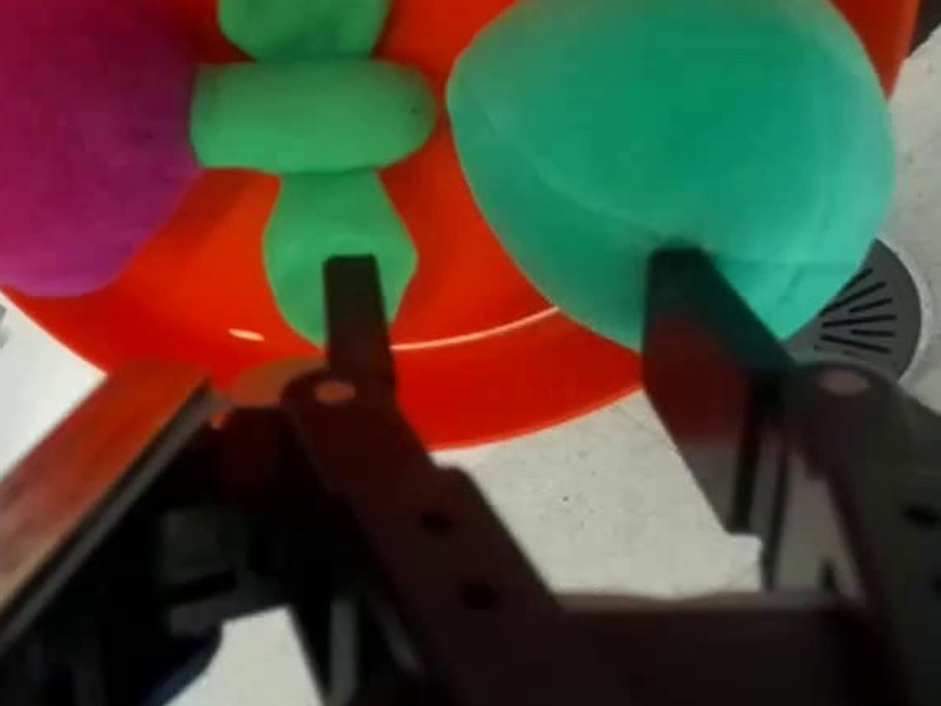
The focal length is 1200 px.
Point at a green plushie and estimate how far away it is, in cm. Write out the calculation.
Pixel: (668, 111)
Opposite edges: (520, 268), (846, 23)
Span in pixels = sqrt((846 - 520)^2 + (268 - 23)^2) = 408 px
Physical span: about 5.8 cm
Distance = focal length * physical span / span in pixels = 1200 * 5.8 / 408 = 17.1 cm
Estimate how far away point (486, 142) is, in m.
0.183
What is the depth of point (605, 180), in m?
0.165
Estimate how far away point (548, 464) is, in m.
1.229
